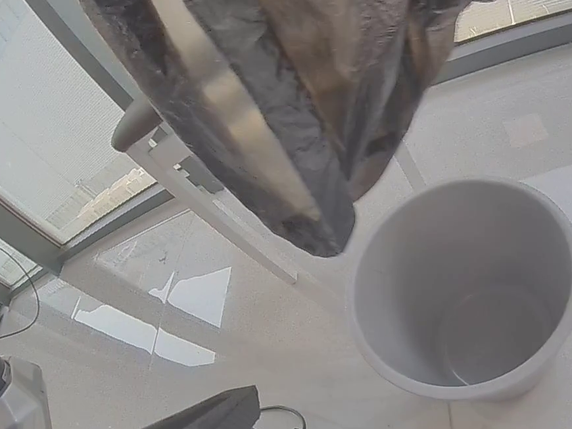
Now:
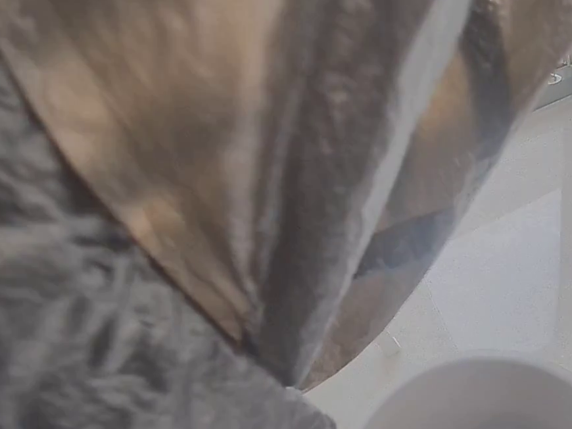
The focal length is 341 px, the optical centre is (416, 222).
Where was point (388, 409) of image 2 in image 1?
[409, 210]
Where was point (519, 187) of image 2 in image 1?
out of view
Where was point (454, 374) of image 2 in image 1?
[461, 191]
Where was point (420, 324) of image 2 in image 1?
hidden
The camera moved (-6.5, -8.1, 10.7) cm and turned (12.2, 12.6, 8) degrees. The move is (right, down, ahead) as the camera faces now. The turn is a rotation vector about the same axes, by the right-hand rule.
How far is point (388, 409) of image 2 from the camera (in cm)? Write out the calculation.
Match in image 1: (409, 210)
Lens distortion: too large to triangulate
Estimated depth ≈ 26.0 cm
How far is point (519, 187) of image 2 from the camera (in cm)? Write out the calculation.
Match in image 1: out of view, so can't triangulate
Estimated depth ≈ 71.5 cm
